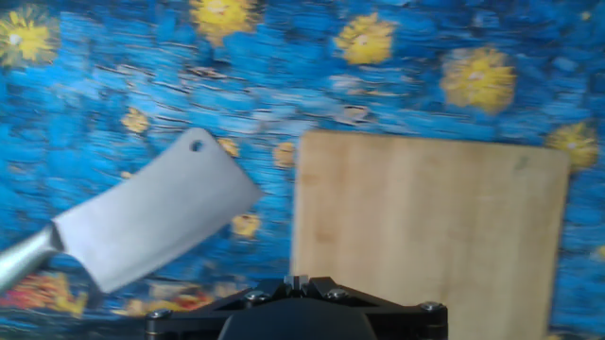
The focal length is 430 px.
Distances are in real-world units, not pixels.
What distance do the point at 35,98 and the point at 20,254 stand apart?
14.0 cm

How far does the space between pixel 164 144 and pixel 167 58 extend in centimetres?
7.5

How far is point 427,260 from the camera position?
38.4 cm

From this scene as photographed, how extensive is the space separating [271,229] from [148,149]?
130 mm

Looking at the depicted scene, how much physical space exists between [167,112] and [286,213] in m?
0.138

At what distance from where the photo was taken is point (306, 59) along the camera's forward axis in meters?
0.370

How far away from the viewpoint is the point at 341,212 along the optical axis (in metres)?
0.378

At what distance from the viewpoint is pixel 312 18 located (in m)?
0.365

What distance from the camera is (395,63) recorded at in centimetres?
37.0

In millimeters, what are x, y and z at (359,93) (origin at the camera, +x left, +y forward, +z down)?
(-48, 373, -64)

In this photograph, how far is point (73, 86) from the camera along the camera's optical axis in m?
0.371

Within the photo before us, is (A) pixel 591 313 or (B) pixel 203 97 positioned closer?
(B) pixel 203 97

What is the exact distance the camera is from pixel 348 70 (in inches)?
14.58

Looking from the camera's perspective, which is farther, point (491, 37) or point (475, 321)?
point (475, 321)

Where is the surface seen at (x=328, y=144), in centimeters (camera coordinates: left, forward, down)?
(-2.0, 37.0, -1.9)

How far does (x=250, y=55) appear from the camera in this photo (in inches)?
14.52

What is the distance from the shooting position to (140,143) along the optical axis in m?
0.377

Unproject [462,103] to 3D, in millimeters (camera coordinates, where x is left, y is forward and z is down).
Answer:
(-139, 378, -55)

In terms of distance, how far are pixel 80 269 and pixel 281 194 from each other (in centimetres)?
19.8

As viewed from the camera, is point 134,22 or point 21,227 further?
point 21,227

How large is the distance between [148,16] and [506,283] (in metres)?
0.392
